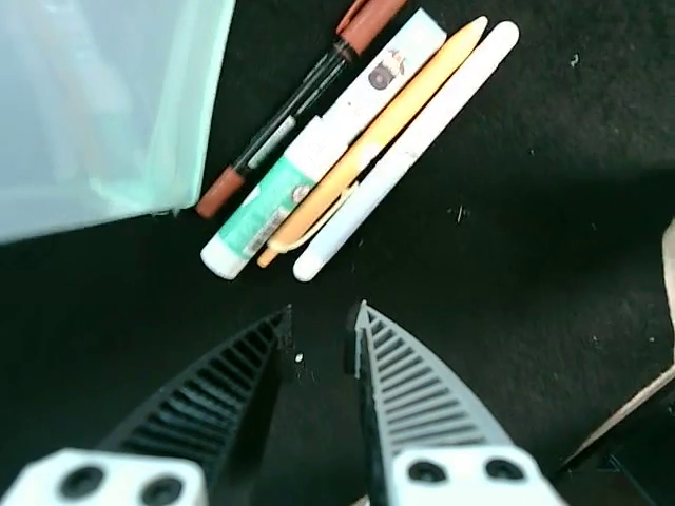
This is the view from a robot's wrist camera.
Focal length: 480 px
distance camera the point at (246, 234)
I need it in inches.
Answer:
Approx. 8 in
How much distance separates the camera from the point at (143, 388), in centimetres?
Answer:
Approx. 25 cm
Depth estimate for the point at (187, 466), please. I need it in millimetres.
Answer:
Approx. 75 mm
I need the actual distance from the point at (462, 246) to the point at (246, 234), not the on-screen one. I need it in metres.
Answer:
Approx. 0.10 m
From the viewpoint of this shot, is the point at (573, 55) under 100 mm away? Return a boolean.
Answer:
False
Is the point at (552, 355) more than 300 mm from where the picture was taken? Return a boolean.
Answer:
False
